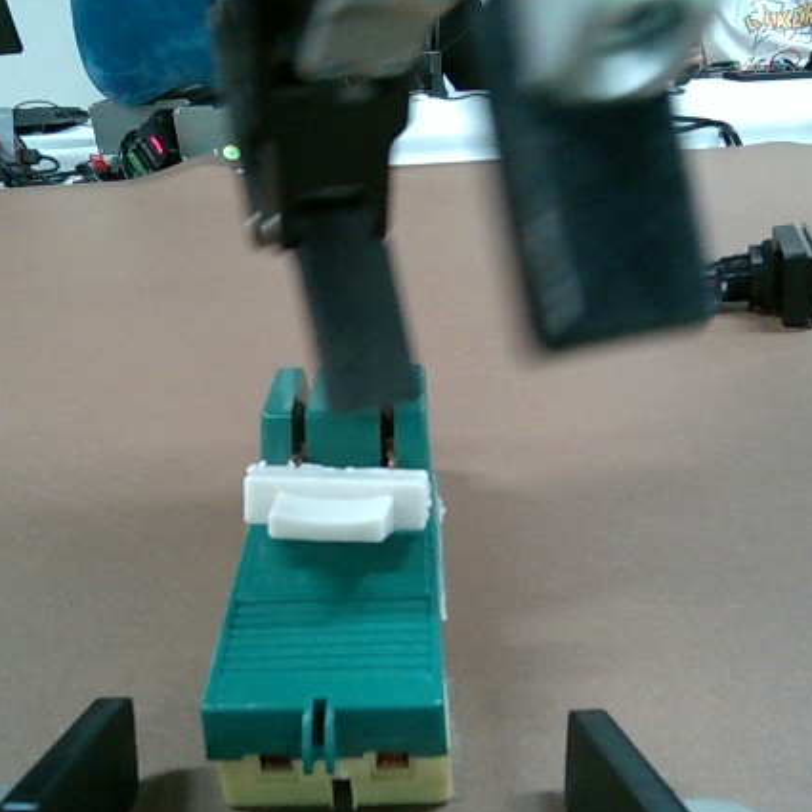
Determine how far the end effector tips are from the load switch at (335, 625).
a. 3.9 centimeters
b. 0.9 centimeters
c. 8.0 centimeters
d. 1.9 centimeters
a
